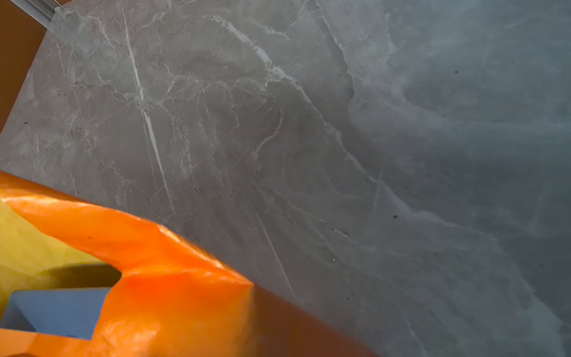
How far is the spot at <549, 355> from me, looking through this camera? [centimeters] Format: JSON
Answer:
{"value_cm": 16}
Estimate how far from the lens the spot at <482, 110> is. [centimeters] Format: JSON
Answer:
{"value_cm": 21}
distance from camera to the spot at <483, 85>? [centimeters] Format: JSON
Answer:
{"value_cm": 22}
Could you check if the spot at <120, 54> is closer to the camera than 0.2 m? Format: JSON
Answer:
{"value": false}
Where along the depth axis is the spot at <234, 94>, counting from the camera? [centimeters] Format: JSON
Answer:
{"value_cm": 30}
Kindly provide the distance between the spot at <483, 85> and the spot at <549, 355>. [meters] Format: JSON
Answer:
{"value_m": 0.12}
